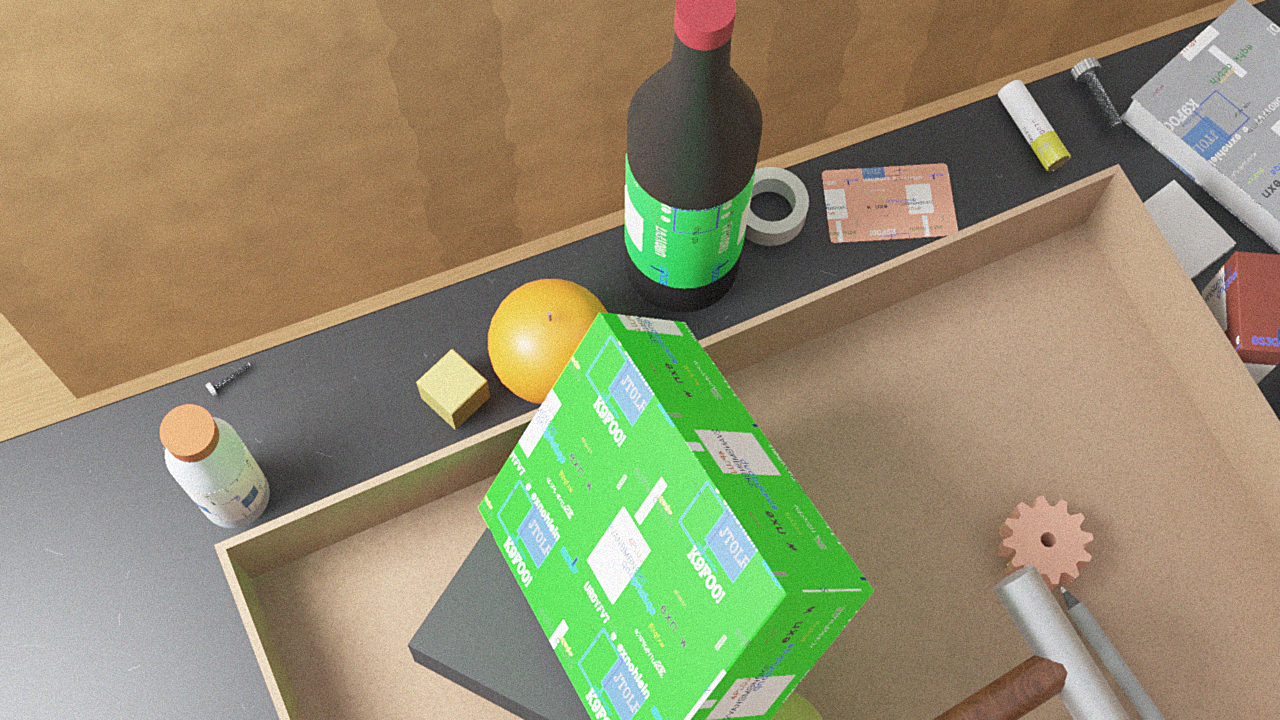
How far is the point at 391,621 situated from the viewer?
101.0cm

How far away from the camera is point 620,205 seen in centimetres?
178.2

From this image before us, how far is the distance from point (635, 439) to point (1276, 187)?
19.61 inches

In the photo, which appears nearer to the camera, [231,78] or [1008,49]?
[231,78]

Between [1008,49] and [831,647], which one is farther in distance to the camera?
[1008,49]

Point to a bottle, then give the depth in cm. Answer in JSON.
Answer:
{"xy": [690, 165], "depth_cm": 90.9}

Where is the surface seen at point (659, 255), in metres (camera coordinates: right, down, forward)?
(0.012, -0.064, 1.017)

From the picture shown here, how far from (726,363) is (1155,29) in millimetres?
1061

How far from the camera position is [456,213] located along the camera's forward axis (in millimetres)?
1655

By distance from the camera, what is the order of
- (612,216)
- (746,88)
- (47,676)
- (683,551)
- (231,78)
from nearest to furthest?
1. (683,551)
2. (746,88)
3. (47,676)
4. (231,78)
5. (612,216)

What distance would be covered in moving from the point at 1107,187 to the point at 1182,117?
0.319 feet

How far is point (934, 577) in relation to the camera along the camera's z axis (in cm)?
102.5

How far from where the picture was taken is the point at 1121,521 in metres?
1.040

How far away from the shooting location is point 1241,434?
3.375ft

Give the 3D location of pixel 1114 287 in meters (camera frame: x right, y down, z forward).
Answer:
(0.313, -0.048, 1.098)

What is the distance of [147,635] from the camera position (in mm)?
1008

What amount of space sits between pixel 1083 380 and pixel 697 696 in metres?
0.384

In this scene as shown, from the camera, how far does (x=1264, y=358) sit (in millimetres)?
1009
